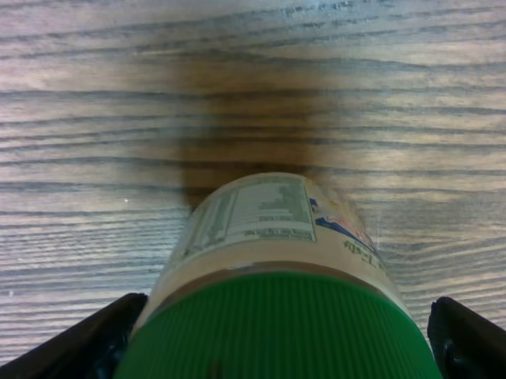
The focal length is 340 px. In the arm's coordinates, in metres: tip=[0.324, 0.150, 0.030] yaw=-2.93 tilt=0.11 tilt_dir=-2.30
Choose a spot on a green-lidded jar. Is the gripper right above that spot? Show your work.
Green-lidded jar: pixel (275, 305)
Where the gripper would land: (283, 245)
Offset right in the picture ≈ -0.005 m
Offset up in the picture ≈ 0.025 m (as if seen from straight overhead; perspective puts the point's pixel below the landing spot)
Picture right, in the arm's axes = (cos(yaw), sin(yaw)) = (cos(-2.93), sin(-2.93)) = (-0.978, -0.210)
Picture up, in the arm's axes = (-sin(yaw), cos(yaw)) = (0.210, -0.978)
Move = offset right × picture right + offset up × picture up = -0.005 × (-0.978, -0.210) + 0.025 × (0.210, -0.978) = (0.010, -0.023) m
Target = tip + move = (0.324, 0.150) + (0.010, -0.023) = (0.334, 0.127) m
Distance to move = √(0.010² + (-0.023)²) = 0.025 m
Lined up (within 0.02 m)? 0.025 ≥ 0.02, so no
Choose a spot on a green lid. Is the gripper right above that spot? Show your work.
Green lid: pixel (289, 325)
Where the gripper would land: (283, 245)
Offset right in the picture ≈ -0.003 m
Offset up in the picture ≈ 0.024 m (as if seen from straight overhead; perspective puts the point's pixel below the landing spot)
Picture right, in the arm's axes = (cos(yaw), sin(yaw)) = (cos(-2.93), sin(-2.93)) = (-0.978, -0.210)
Picture up, in the arm's axes = (-sin(yaw), cos(yaw)) = (0.210, -0.978)
Move = offset right × picture right + offset up × picture up = -0.003 × (-0.978, -0.210) + 0.024 × (0.210, -0.978) = (0.008, -0.023) m
Target = tip + move = (0.324, 0.150) + (0.008, -0.023) = (0.332, 0.127) m
Distance to move = √(0.008² + (-0.023)²) = 0.024 m
Lined up (within 0.02 m)? 0.024 ≥ 0.02, so no
